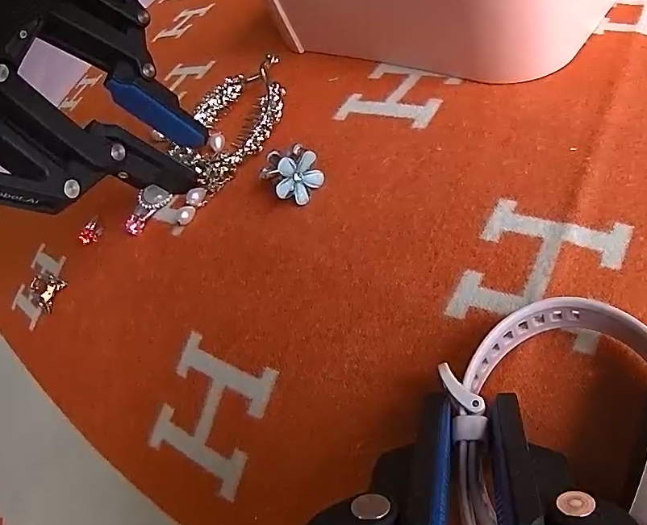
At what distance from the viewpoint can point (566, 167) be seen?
0.498ft

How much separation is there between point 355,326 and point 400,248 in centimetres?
3.0

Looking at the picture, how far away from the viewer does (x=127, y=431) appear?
178mm

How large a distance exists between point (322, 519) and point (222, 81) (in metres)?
0.261

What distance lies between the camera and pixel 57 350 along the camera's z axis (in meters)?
0.225

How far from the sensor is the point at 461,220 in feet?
0.521

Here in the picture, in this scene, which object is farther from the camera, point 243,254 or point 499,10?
point 243,254

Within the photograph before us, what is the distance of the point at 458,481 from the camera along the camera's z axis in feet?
0.367

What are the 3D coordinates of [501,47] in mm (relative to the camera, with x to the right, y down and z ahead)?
(64, -85, 170)

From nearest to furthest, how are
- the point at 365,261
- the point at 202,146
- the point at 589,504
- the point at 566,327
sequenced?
1. the point at 589,504
2. the point at 566,327
3. the point at 365,261
4. the point at 202,146

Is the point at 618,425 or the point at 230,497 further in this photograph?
the point at 230,497

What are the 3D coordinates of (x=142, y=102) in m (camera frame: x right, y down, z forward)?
(-0.077, -0.063, 0.185)

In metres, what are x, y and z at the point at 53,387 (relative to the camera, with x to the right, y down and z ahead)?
(-0.137, 0.056, 0.213)

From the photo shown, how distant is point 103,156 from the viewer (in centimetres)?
16.6

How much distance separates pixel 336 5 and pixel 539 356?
0.581 ft

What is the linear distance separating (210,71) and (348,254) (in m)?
0.192

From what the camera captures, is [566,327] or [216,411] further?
[216,411]

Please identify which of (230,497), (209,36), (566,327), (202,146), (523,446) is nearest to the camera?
(523,446)

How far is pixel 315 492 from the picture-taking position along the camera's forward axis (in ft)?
0.439

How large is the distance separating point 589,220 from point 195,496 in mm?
158

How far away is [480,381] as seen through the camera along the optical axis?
123mm

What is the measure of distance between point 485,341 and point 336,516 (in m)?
0.068

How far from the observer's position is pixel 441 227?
0.527 ft
